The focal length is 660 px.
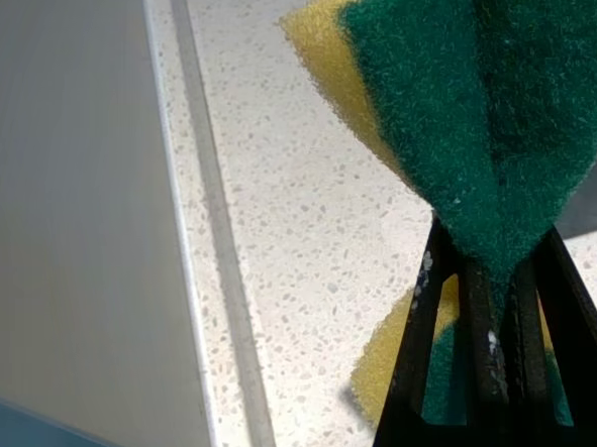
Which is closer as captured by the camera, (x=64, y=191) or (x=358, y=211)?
(x=64, y=191)

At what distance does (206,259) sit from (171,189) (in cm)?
4.2

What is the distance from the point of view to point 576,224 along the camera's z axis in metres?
0.57

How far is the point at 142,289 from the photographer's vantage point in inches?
10.18

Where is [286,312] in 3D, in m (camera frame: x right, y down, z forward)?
(-0.005, 0.046, 0.350)

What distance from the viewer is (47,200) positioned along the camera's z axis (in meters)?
0.21

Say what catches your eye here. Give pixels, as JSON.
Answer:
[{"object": "sponge", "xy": [484, 70]}]

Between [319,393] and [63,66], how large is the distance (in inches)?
6.97

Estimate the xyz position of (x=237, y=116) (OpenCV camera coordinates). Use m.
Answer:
(-0.035, -0.065, 0.424)

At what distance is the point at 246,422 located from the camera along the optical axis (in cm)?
28.0

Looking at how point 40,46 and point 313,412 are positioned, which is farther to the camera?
point 313,412

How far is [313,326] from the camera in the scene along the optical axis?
34.2cm

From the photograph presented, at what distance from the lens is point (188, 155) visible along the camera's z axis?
0.36 meters

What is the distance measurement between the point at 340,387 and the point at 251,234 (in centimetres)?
10.6

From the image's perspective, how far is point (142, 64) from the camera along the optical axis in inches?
14.56

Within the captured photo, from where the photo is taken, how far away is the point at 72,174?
9.12 inches

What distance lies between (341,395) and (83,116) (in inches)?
6.50

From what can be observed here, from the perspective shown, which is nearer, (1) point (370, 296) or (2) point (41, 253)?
(2) point (41, 253)
